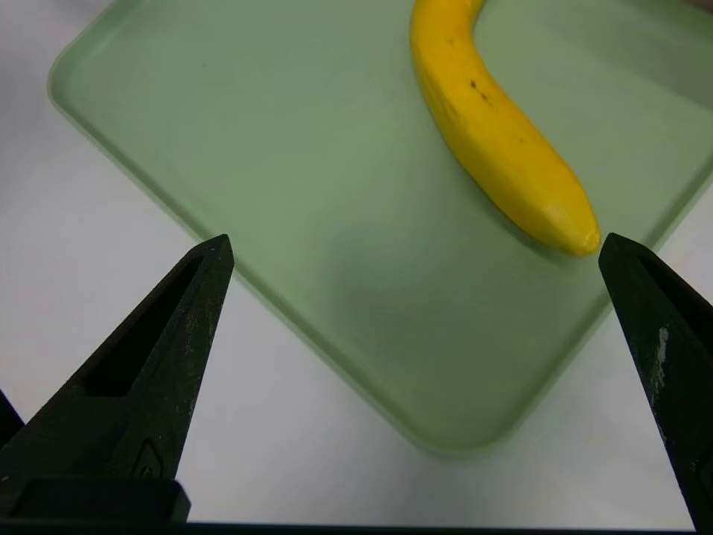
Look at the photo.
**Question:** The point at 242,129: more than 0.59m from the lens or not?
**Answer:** No

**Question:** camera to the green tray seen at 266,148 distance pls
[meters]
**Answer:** I'd say 0.297m.

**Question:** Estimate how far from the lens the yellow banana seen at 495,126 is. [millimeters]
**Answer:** The depth is 228mm.

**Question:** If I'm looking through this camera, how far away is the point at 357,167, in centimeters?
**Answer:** Around 27.9cm.

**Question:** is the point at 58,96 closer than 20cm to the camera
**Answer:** No

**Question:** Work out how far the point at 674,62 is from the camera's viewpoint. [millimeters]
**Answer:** Around 257mm.

